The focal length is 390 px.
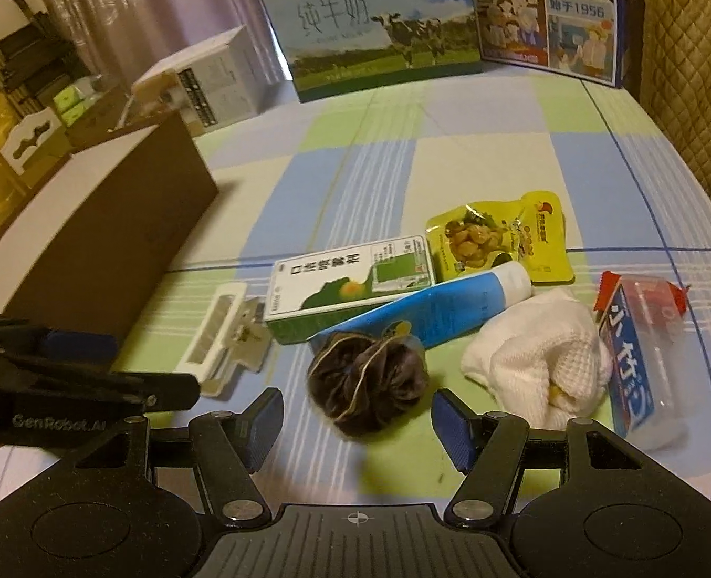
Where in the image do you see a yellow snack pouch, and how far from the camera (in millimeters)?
[502,239], 263 millimeters

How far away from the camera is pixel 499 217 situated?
28.2 cm

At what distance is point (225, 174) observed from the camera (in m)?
0.463

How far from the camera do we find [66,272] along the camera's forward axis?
255 mm

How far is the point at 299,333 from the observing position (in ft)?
0.867

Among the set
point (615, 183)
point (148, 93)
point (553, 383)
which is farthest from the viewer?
point (148, 93)

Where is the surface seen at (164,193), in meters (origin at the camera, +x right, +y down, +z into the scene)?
(-0.191, -0.097, 0.353)

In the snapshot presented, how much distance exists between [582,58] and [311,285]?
0.477 metres

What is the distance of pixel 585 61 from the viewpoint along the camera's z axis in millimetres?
398

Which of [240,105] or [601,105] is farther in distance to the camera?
[240,105]

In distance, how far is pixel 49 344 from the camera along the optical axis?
0.557 feet

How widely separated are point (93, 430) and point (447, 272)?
0.229 meters

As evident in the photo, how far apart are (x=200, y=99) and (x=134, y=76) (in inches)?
54.93

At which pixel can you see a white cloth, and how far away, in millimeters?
[536,353], 161 millimeters

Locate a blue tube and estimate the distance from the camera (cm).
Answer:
(442, 307), 22.6 cm

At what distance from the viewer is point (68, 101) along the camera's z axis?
1.054 m

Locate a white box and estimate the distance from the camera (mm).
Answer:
[205, 80], 498 mm

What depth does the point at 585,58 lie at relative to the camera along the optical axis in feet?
1.294

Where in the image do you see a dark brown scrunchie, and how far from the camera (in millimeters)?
(365, 377), 188 millimeters

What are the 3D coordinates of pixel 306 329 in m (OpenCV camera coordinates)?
(-0.033, 0.027, 0.260)

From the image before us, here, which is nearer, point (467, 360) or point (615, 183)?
point (467, 360)

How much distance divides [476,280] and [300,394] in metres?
0.132
